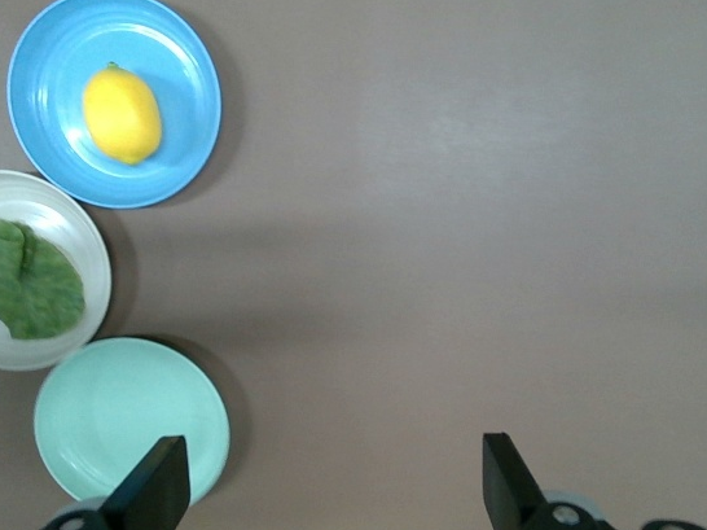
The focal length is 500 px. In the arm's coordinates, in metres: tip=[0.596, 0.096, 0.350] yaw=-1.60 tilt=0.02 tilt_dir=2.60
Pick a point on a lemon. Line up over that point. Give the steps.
Lemon: at (121, 108)
Going straight down, the gripper lands at: (359, 269)
Error right in the image ≈ -0.204 m
Error up in the image ≈ 0.154 m
Image right, in the arm's axes = (cos(yaw), sin(yaw)) = (cos(-1.60), sin(-1.60)) = (-0.029, -1.000)
Image up, in the arm's axes = (-sin(yaw), cos(yaw)) = (1.000, -0.029)
Move = error right × image right + error up × image up = -0.204 × (-0.029, -1.000) + 0.154 × (1.000, -0.029) = (0.160, 0.200) m
New position = tip + move = (0.596, 0.096) + (0.160, 0.200) = (0.756, 0.296) m
Length of the move = √(0.160² + 0.200²) = 0.256 m
Already lined up (within 0.02 m)? 0.256 ≥ 0.02, so no
